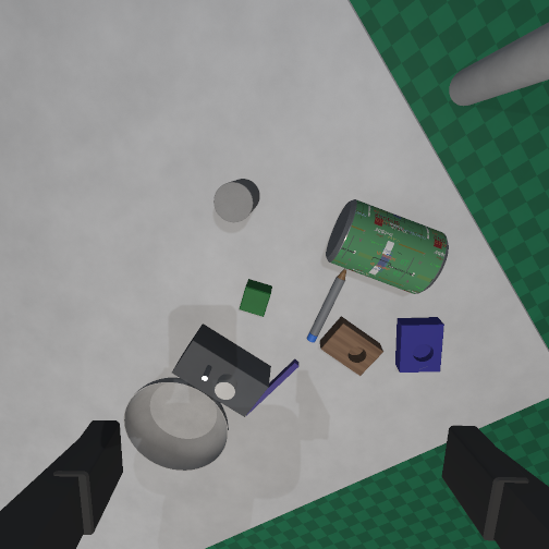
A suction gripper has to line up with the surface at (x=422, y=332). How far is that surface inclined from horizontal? Roughly 0°.
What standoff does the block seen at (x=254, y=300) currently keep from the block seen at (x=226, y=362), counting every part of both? Roughly 0.06 meters.
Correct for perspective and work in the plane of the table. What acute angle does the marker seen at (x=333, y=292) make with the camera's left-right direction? Roughly 68°.
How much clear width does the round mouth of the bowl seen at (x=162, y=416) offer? Roughly 0.15 meters.
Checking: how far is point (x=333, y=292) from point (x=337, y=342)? Roughly 0.06 meters.
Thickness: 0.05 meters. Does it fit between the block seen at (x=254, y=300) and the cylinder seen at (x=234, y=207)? Yes.
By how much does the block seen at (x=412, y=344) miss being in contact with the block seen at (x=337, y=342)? Roughly 0.02 meters.
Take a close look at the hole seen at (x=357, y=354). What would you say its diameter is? Roughly 0.02 meters.
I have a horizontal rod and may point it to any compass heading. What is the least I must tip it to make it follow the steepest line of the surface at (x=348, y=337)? Roughly 0°.
